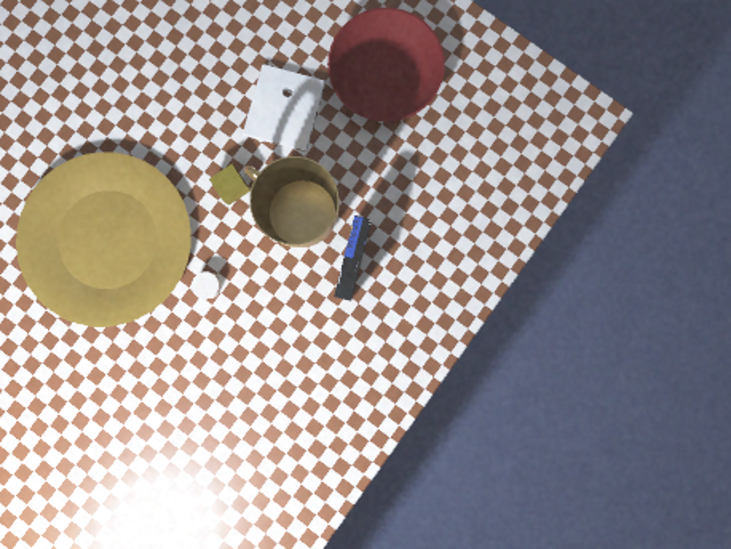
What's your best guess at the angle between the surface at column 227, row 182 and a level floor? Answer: 0 degrees
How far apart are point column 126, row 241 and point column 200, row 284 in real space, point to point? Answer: 0.12 metres
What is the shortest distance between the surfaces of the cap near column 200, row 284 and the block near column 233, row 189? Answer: 0.09 metres
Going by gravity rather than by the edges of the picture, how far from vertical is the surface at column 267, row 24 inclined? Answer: 90 degrees
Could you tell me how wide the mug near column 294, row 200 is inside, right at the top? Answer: 0.10 metres
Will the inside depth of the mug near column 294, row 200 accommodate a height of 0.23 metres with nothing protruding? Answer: no
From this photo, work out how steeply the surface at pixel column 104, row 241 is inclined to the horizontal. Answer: 0 degrees
